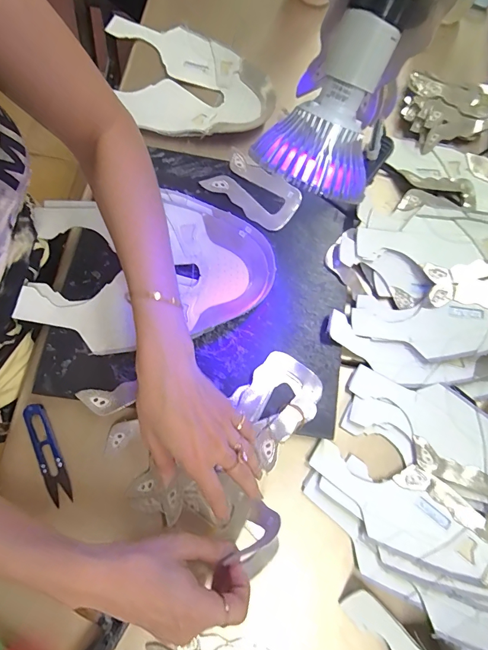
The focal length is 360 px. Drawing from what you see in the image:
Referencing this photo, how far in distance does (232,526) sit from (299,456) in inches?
3.87

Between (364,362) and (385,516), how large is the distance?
0.523ft

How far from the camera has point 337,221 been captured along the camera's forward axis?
1.445ft

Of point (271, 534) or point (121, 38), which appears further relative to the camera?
point (121, 38)

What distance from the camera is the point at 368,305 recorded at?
1.428 feet

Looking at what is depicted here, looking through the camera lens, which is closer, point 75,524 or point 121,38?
point 75,524

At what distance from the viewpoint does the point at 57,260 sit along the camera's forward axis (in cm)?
40.5

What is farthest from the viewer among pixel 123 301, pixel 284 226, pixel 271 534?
pixel 284 226

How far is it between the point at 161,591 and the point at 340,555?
0.638 feet

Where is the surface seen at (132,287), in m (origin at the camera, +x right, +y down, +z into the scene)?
(-0.093, -0.031, 0.299)

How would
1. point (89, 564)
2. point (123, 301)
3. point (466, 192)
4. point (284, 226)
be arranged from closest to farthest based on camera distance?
1. point (89, 564)
2. point (123, 301)
3. point (284, 226)
4. point (466, 192)

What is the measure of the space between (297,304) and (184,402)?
0.179 m

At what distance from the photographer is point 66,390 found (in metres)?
0.354

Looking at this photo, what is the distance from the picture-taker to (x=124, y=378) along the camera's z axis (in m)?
0.362

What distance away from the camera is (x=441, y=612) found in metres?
0.340

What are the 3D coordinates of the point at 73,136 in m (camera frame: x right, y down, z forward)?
(-0.139, -0.154, 0.290)

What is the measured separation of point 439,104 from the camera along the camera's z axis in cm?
49.6

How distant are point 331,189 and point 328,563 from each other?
359 millimetres

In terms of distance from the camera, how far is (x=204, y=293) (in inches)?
15.35

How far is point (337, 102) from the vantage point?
9.27 inches

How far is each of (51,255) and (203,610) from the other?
370mm

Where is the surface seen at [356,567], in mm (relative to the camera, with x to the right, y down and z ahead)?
(114, 248, 373)

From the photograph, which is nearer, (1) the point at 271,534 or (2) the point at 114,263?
(1) the point at 271,534
